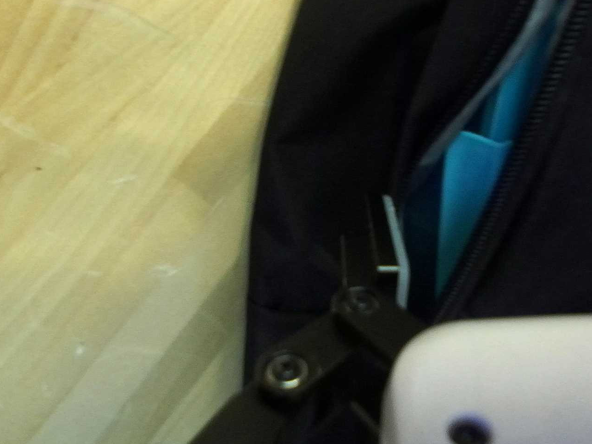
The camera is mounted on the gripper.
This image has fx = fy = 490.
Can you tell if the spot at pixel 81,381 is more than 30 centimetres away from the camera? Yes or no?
no
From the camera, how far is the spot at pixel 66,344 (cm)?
19.8 centimetres
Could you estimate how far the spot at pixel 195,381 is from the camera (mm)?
250 millimetres
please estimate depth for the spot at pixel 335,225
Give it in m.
0.226 metres
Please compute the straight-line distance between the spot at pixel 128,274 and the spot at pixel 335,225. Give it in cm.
9.2 centimetres
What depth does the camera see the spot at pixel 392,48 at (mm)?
210 millimetres
